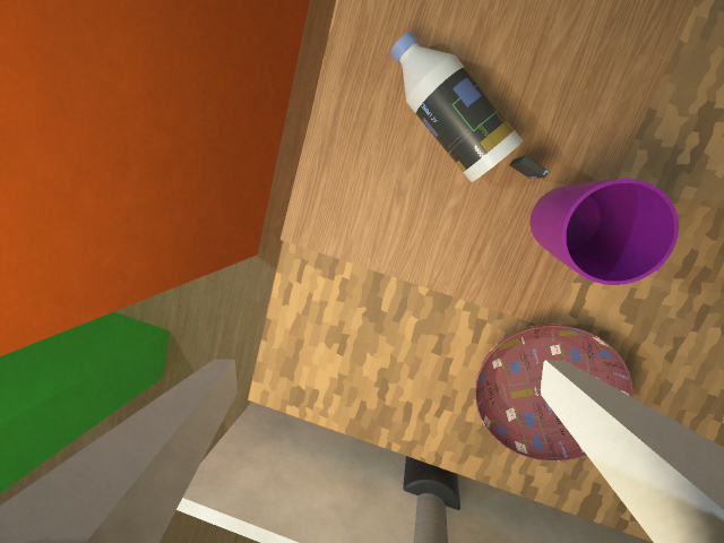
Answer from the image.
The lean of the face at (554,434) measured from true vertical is 45°.
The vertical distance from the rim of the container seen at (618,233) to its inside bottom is 14 cm.
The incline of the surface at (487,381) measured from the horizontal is 43°.
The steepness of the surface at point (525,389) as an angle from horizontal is 0°.
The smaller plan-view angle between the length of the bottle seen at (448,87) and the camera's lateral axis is 49°.
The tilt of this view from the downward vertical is 15°.
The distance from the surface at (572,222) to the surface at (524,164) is 11 cm.
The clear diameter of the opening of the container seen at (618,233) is 8 cm.
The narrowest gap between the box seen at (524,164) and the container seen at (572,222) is 2 cm.
